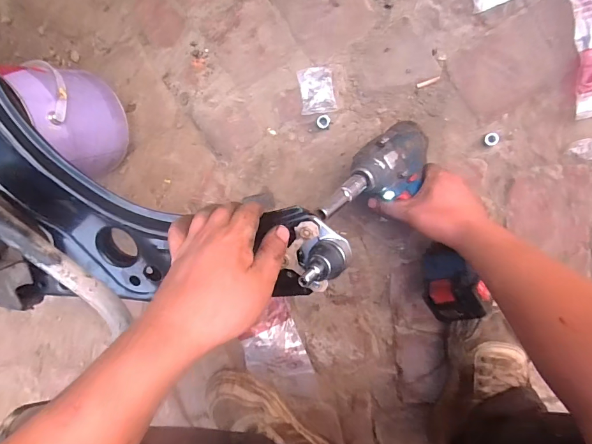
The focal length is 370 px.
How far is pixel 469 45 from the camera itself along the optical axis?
50.6 centimetres

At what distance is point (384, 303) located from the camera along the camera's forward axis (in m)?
0.59

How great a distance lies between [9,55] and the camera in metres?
0.57

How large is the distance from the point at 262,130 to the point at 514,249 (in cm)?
36.8

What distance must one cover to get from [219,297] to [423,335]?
1.354ft

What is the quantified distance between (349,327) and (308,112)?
34.0 cm

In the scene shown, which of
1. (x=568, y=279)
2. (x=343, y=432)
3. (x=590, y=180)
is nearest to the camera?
(x=568, y=279)

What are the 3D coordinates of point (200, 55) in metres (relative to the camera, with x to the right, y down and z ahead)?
(-0.140, -0.245, 0.541)

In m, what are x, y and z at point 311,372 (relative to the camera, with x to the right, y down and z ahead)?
(0.025, 0.236, 0.577)

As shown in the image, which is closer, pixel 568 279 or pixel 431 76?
pixel 568 279

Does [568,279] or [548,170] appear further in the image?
[548,170]

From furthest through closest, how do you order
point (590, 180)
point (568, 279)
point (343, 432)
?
point (343, 432) > point (590, 180) > point (568, 279)

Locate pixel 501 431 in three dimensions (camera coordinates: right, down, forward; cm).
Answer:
(24.0, 24.6, 43.1)

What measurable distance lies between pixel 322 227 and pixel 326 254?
0.110 feet

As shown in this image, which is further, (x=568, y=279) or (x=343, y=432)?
(x=343, y=432)

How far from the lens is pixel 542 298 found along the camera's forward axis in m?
0.31

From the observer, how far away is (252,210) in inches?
13.35

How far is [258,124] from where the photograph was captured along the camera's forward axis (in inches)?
21.76

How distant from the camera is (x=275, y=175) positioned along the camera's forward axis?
0.57 metres

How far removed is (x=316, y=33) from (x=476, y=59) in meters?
0.23

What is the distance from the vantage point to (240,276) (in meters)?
0.28

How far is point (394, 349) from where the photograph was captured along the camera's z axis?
0.59m

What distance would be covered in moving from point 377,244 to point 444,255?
118 mm
